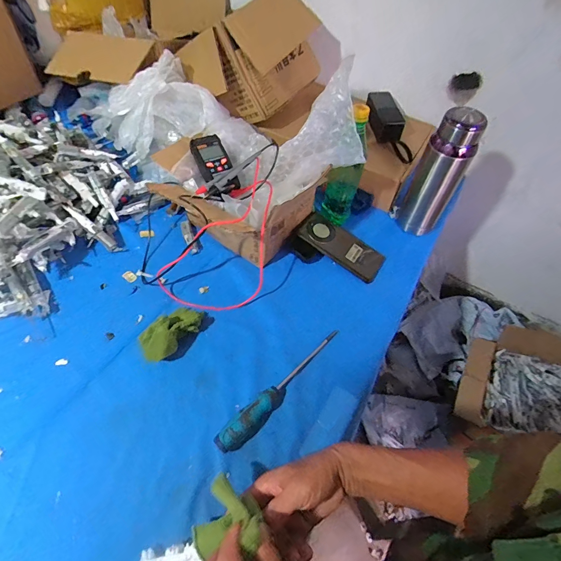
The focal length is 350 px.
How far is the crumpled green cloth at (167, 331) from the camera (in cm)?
54.3
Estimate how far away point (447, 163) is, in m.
0.617
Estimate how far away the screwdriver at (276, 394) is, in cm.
51.0
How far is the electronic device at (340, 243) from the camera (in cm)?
67.0
